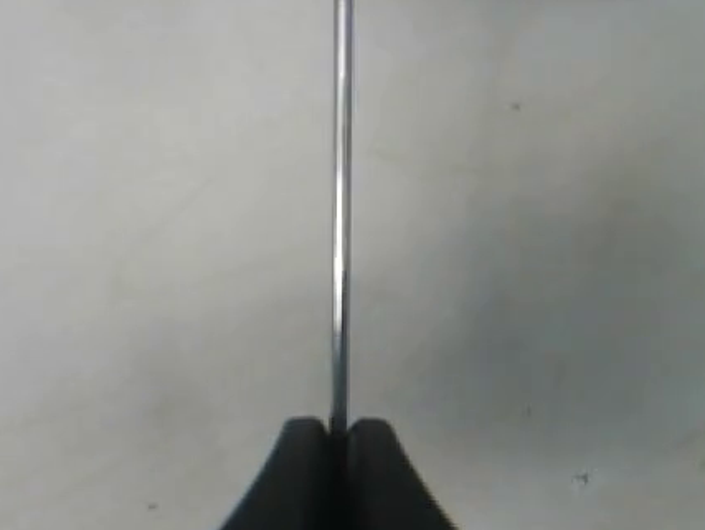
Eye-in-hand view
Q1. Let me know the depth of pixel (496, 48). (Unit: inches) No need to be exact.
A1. 7 in

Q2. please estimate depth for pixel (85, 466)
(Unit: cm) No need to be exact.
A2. 16 cm

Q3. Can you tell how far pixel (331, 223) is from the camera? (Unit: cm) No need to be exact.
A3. 18 cm

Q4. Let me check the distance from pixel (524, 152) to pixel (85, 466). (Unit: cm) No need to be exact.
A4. 12 cm

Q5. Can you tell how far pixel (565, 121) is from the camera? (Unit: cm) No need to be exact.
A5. 20 cm

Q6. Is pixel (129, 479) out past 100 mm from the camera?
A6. yes

